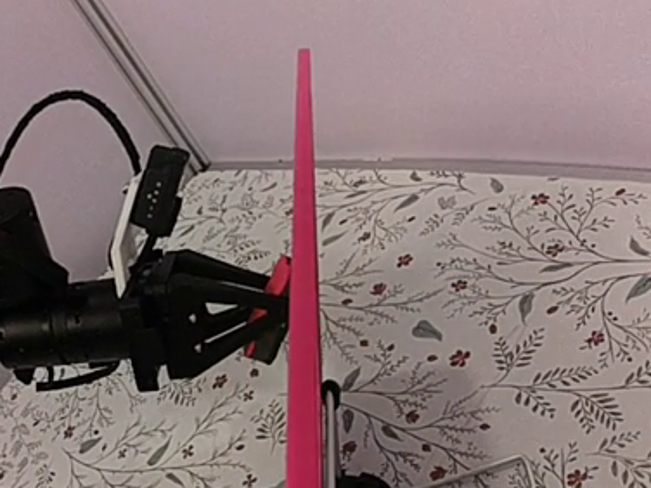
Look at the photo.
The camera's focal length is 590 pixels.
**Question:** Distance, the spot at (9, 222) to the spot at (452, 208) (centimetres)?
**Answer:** 41.9 centimeters

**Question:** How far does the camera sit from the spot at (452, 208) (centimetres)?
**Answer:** 59.3 centimeters

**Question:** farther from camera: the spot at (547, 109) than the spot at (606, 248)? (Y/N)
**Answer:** Y

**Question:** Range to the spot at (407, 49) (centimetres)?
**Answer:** 60.3 centimeters

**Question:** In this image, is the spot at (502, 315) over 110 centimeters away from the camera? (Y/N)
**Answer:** N

